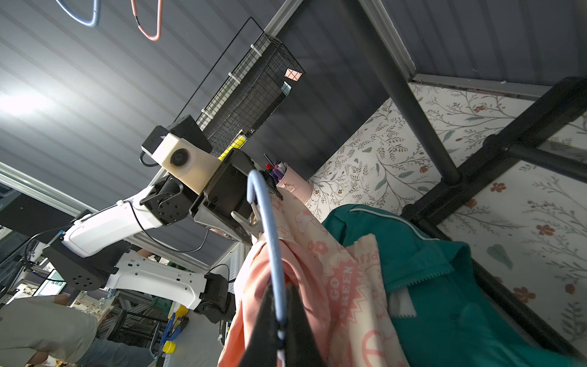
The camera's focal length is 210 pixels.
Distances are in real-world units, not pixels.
The estimated distance from the spot at pixel (418, 225) to the spot at pixel (427, 92) is 366 mm.
In the comparison between the spot at pixel (418, 225) and the spot at pixel (163, 292), the closer to the camera is the spot at pixel (418, 225).
Along the camera's viewing axis, the spot at pixel (430, 67) is 563 mm out.
